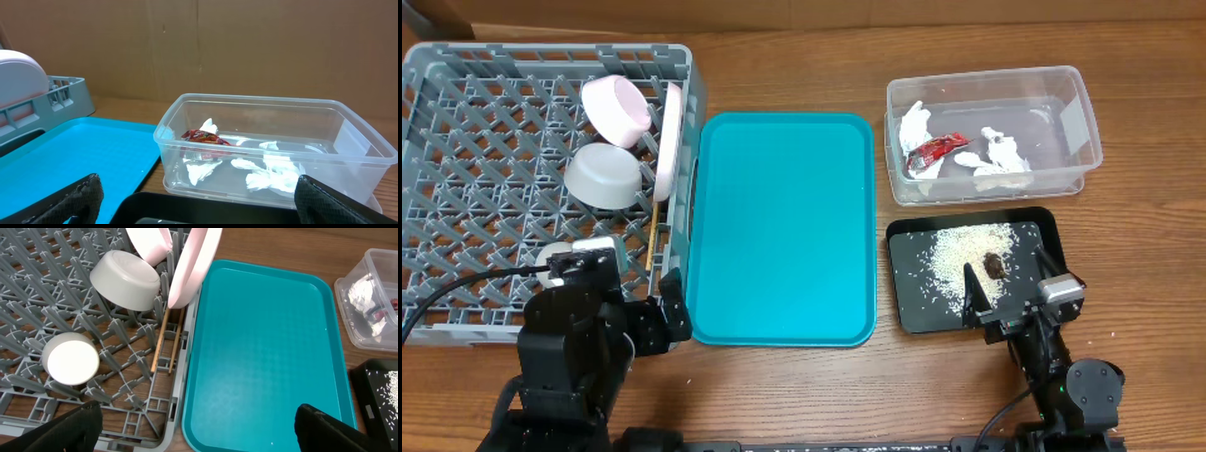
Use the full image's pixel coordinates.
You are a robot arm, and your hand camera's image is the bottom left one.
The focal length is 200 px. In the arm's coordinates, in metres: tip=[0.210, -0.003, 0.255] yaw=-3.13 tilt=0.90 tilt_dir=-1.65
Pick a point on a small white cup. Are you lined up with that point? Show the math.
Small white cup: at (70, 357)
Going straight down, the gripper lands at: (180, 429)
Offset right in the picture ≈ -0.142 m
Offset up in the picture ≈ 0.076 m
Picture right, in the arm's axes = (cos(yaw), sin(yaw)) = (cos(-3.13), sin(-3.13)) = (-1.000, -0.012)
Picture up, in the arm's axes = (-sin(yaw), cos(yaw)) = (0.012, -1.000)
Move = offset right × picture right + offset up × picture up = -0.142 × (-1.000, -0.012) + 0.076 × (0.012, -1.000) = (0.143, -0.074) m
Target = tip + move = (0.210, -0.003) + (0.143, -0.074) = (0.353, -0.077) m
Distance to move = √(0.143² + (-0.074)²) = 0.161 m
Lined up (within 0.02 m)? 0.161 ≥ 0.02, so no
